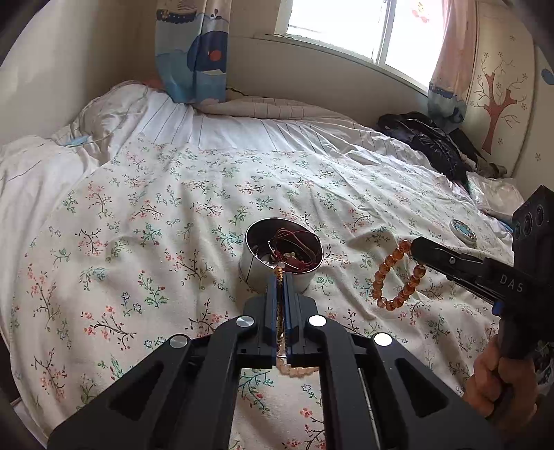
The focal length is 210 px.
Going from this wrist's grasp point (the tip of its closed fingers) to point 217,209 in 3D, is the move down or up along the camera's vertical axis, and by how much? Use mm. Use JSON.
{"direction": "up", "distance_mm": 61}

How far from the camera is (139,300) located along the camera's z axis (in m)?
0.192

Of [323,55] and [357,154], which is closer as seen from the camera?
[357,154]

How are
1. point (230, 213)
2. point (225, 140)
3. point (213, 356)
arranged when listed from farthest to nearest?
point (225, 140) > point (230, 213) > point (213, 356)

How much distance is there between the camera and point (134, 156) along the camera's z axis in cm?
43.5

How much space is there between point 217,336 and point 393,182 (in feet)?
2.218

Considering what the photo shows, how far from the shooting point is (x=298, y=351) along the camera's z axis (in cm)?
6.6

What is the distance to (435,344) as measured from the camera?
192 mm

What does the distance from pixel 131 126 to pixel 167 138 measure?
12.7 centimetres

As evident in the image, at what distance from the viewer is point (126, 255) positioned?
8.73 inches

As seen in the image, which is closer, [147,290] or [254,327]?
[254,327]

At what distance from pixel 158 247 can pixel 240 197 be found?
0.566 feet

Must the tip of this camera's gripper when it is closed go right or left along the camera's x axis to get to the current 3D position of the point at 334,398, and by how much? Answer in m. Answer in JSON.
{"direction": "right", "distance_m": 0.016}

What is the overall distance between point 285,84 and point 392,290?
1061 mm

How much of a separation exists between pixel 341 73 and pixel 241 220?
109.6 cm

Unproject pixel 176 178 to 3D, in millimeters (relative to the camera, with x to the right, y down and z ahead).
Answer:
(-211, -100, 411)

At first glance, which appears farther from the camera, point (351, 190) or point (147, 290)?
point (351, 190)

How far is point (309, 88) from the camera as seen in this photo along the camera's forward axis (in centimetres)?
95.6

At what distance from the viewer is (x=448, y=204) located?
1.823 feet

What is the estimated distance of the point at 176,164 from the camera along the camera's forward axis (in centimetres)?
44.0

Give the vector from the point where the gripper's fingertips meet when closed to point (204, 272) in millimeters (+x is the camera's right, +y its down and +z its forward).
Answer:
(-86, 22, 113)

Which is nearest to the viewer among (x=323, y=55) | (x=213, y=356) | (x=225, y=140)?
(x=213, y=356)

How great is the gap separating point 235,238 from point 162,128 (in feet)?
1.692

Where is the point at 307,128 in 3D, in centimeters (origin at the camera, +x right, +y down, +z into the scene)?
(13.0, -38.5, 78.3)

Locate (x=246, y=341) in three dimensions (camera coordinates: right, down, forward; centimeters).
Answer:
(-1.1, 4.4, 7.2)

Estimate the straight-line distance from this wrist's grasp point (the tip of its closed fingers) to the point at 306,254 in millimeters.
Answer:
157

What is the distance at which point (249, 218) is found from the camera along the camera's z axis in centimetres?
34.0
